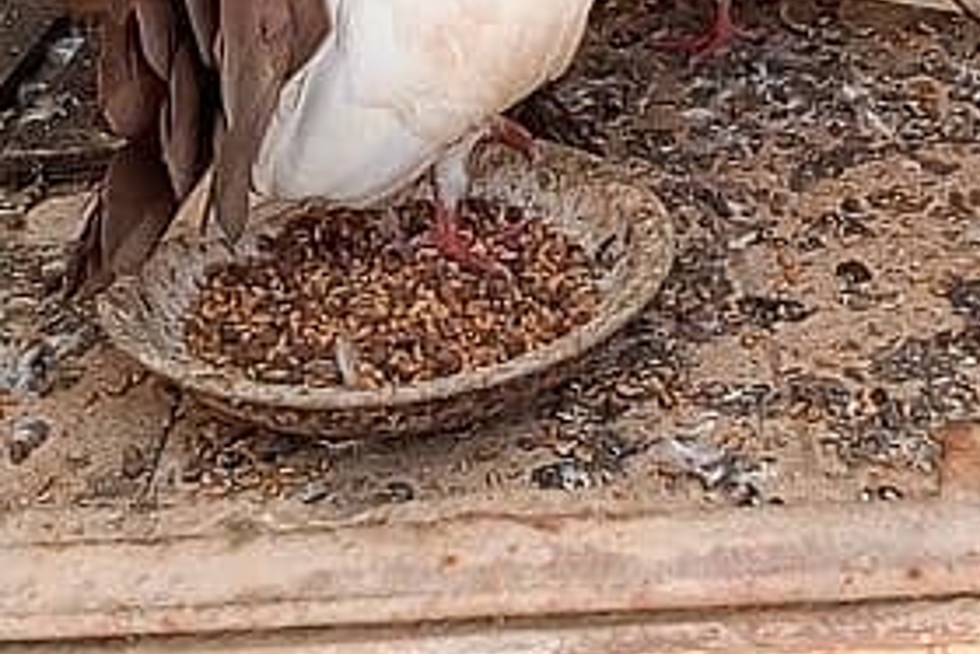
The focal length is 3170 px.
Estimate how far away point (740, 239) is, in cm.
144.7
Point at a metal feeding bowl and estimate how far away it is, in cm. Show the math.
Pixel: (435, 400)
Opposite edges: (141, 365), (673, 246)
Size in the image = √((673 - 141)² + (365 - 246)²) = 545 px
Real size ≈ 23.0 cm
Depth = focal length · real size / size in the image = 3170 · 23.0 / 545 = 133.8 cm
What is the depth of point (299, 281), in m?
1.378
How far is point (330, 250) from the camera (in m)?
1.406
